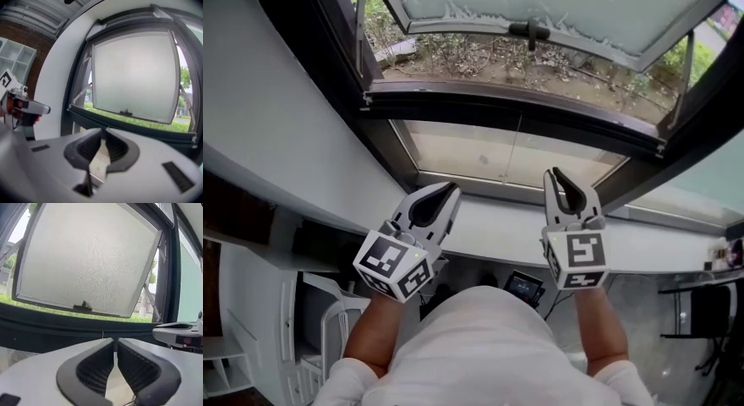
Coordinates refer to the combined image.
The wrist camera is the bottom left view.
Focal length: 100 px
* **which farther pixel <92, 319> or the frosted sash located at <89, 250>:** the frosted sash located at <89, 250>
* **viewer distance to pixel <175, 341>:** 16.2 cm
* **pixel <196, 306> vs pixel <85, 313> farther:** pixel <196, 306>
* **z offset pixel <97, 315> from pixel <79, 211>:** 27.9 cm
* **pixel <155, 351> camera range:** 7.3 cm
